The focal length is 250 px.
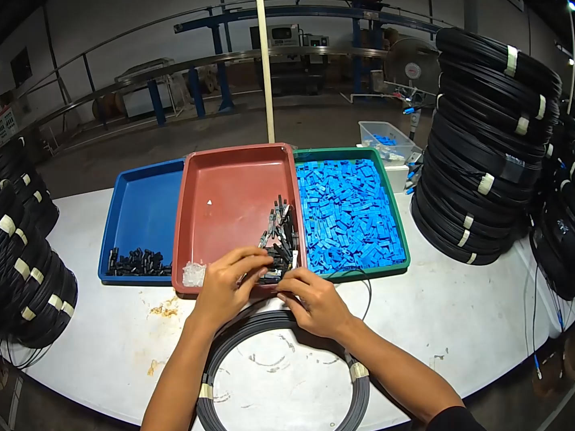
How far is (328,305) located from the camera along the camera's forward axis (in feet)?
1.077

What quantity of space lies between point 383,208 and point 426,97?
459 mm

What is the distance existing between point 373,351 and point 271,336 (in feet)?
0.604

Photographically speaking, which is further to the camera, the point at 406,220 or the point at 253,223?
the point at 406,220

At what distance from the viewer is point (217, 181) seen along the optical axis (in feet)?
1.974

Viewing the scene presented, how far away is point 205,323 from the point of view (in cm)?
30.1

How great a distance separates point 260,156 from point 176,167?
0.243 m

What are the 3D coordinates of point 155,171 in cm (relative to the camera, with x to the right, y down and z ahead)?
(-34.9, -12.0, 58.9)

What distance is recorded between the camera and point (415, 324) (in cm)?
39.4

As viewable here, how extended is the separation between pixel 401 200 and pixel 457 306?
1.135 feet

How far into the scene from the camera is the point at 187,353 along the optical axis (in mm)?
279

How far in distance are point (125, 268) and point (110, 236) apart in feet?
0.345

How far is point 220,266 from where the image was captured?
0.328 meters

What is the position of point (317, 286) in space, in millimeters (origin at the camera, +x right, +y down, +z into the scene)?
(45, 101, 345)

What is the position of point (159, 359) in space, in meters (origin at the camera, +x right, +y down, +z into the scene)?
(-0.223, 0.261, 0.348)

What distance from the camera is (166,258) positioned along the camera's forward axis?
0.513 meters

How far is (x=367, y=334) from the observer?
322 mm

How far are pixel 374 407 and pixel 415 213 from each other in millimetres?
470

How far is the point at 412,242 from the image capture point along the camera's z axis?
54.9 centimetres
